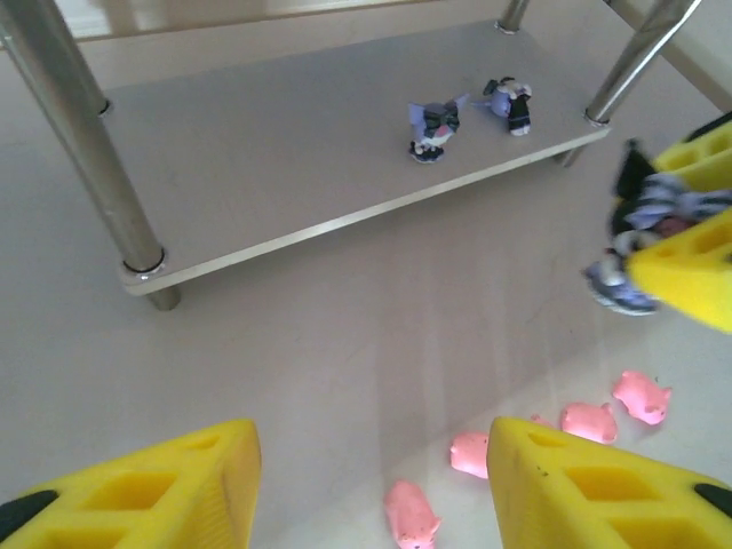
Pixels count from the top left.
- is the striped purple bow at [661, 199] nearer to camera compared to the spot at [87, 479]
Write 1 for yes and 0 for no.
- 0
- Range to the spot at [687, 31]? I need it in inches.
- I'd say 27.7 in.
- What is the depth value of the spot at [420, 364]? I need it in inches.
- Maybe 14.9 in.
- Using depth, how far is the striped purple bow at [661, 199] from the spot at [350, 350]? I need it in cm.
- Roughly 26.4 cm in a straight line.
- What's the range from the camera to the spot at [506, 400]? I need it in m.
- Close to 0.375 m.
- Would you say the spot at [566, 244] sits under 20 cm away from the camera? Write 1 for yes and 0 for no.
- 0
